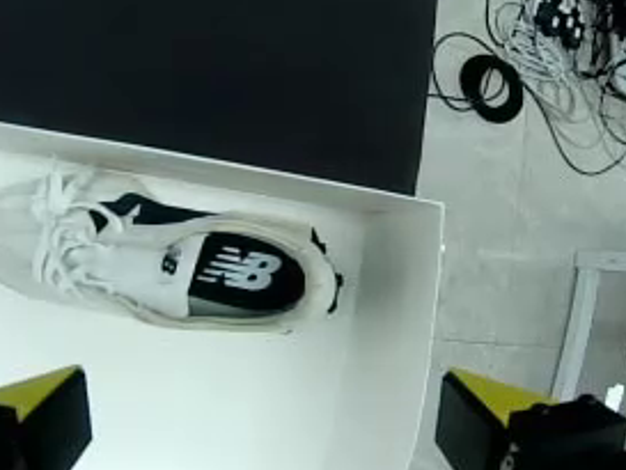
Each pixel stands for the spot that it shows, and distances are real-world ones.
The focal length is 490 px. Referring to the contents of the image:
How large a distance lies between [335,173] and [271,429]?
23.1 centimetres

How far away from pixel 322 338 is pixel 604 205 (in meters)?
1.333

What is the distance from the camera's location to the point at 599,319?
130.5 cm

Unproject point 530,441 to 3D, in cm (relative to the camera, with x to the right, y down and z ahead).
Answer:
(3.8, 3.5, 7.2)

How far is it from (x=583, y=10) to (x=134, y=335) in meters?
1.635

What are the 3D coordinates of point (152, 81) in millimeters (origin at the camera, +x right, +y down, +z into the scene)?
(-137, -132, 385)

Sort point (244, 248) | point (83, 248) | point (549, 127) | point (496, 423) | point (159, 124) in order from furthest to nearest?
point (549, 127) → point (159, 124) → point (244, 248) → point (83, 248) → point (496, 423)

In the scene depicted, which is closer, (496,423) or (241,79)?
(496,423)

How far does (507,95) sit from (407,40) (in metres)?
0.998

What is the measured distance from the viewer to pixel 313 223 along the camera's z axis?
405 mm

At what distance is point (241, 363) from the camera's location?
1.297ft

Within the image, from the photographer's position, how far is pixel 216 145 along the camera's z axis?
39.5 cm

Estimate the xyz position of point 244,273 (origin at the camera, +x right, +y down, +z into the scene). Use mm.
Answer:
(-51, 29, 359)

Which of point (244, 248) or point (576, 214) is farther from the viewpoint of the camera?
point (576, 214)

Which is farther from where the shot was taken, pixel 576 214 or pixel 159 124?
pixel 576 214

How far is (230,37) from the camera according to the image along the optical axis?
0.396 metres

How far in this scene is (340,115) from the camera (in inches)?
16.23

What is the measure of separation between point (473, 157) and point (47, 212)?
1.161 m

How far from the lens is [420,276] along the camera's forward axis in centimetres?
30.0

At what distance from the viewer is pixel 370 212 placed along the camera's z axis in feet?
1.292

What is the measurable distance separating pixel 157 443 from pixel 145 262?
0.636ft

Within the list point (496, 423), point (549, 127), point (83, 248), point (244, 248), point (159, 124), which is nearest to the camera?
point (496, 423)

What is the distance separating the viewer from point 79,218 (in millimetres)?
304
